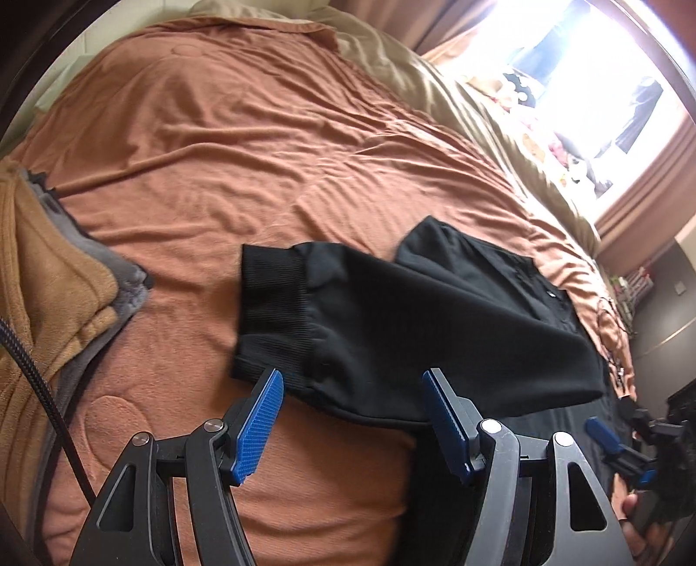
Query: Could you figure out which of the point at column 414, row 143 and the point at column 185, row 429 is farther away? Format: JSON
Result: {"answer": "point at column 414, row 143"}
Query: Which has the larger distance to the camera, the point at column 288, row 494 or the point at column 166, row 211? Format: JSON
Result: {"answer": "point at column 166, row 211"}
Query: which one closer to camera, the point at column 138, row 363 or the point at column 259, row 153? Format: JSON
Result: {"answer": "point at column 138, row 363"}
